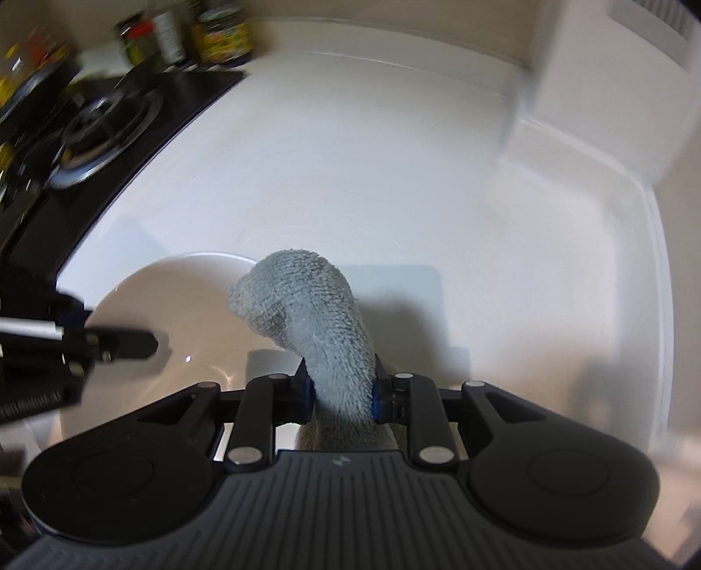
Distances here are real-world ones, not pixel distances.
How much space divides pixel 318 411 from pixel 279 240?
0.169 m

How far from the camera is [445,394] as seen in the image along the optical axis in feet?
0.301

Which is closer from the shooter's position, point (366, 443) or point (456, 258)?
point (366, 443)

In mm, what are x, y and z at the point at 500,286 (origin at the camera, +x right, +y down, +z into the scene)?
(137, 2, 226)

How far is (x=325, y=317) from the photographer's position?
4.60 inches

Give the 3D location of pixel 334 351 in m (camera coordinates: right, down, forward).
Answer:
(-0.005, 0.026, 0.111)

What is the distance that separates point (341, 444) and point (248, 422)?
0.160 feet

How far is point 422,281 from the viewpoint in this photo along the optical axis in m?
0.228

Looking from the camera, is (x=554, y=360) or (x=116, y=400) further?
(x=554, y=360)

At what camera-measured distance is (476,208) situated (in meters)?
0.255

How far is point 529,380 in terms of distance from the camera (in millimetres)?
194

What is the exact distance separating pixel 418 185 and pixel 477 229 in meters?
0.072

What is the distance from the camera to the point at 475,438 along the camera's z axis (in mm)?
71

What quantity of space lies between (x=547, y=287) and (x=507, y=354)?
0.277 feet

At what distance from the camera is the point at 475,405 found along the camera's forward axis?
7.6 centimetres

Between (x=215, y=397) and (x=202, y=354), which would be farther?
(x=202, y=354)

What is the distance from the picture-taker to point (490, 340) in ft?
0.688

